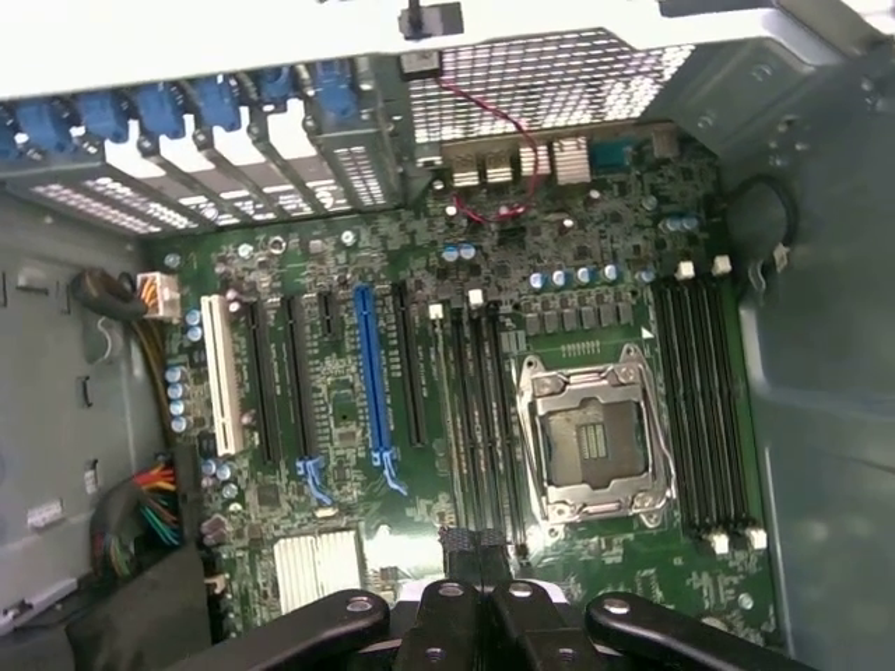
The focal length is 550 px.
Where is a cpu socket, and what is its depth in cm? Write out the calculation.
Pixel: (597, 457)
Opposite edges: (587, 368), (604, 517)
Apparent size = √((604 - 587)² + (517 - 368)²) = 150 px
Physical size ≈ 8.3 cm
Depth = focal length × physical size / apparent size = 550 × 8.3 / 150 = 30.4 cm
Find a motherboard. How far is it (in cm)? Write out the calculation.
Pixel: (393, 378)
Opposite edges: (200, 461), (745, 385)
Apparent size = √((745 - 200)² + (461 - 385)²) = 550 px
Physical size ≈ 31.2 cm
Depth = focal length × physical size / apparent size = 550 × 31.2 / 550 = 31.2 cm
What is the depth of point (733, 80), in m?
0.215
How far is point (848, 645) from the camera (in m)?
0.257
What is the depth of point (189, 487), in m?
0.295
